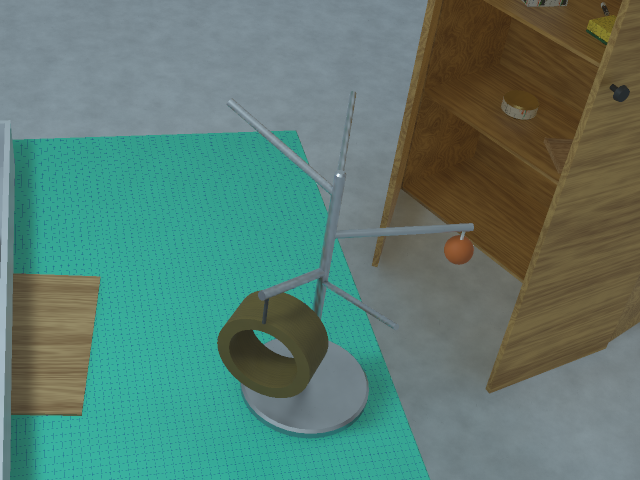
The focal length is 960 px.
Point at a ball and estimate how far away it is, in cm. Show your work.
Pixel: (458, 250)
Endpoints: (448, 239), (468, 260)
Size in pixels = sqrt((468 - 448)^2 + (260 - 239)^2) = 29 px
Real size ≈ 2.9 cm
Depth = focal length * real size / size in pixels = 960 * 2.9 / 29 = 96.0 cm
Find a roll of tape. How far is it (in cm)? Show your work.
Pixel: (265, 363)
Endpoints: (232, 316), (315, 371)
Size in pixels = sqrt((315 - 232)^2 + (371 - 316)^2) = 100 px
Real size ≈ 9.9 cm
Depth = focal length * real size / size in pixels = 960 * 9.9 / 100 = 95.0 cm
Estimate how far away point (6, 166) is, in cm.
120.5
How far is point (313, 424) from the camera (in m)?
1.03
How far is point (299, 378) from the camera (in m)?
0.96
